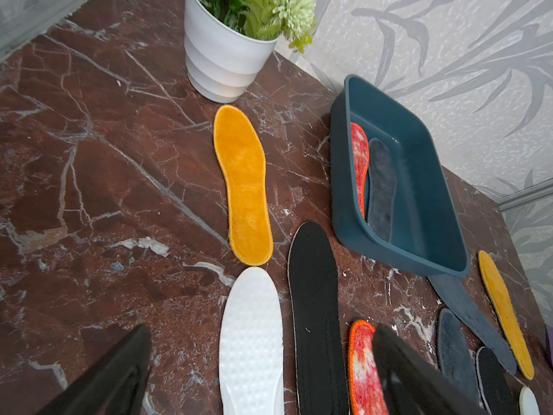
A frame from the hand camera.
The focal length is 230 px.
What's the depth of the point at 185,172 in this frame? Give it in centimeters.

about 29.0 centimetres

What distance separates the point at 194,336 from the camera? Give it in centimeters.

about 22.6 centimetres

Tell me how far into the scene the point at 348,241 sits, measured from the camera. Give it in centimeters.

about 34.3 centimetres

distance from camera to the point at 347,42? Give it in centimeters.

about 51.6 centimetres

